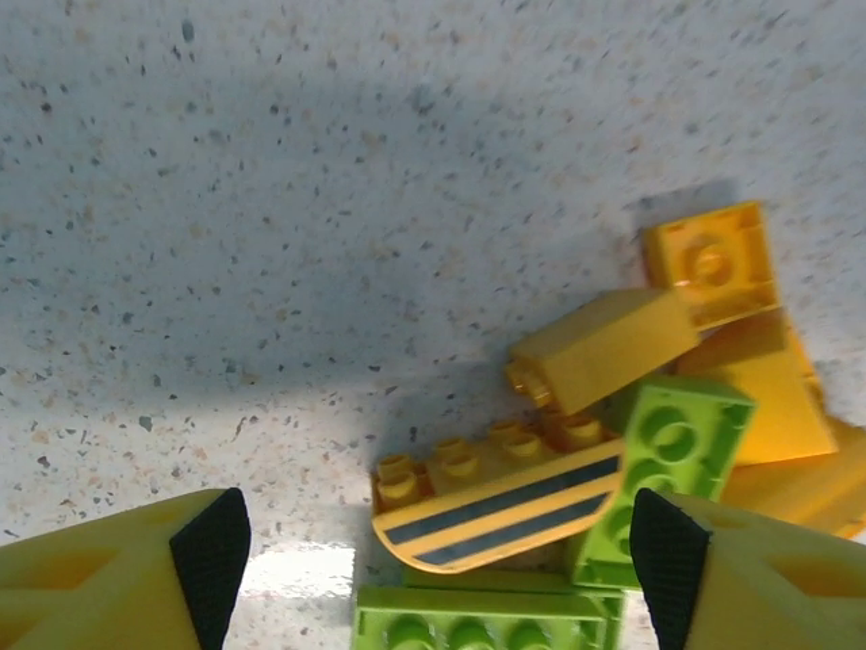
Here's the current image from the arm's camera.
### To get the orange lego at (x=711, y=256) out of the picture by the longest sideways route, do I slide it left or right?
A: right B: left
B

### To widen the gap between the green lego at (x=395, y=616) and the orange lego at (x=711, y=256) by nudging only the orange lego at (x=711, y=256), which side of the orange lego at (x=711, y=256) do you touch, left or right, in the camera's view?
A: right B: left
B

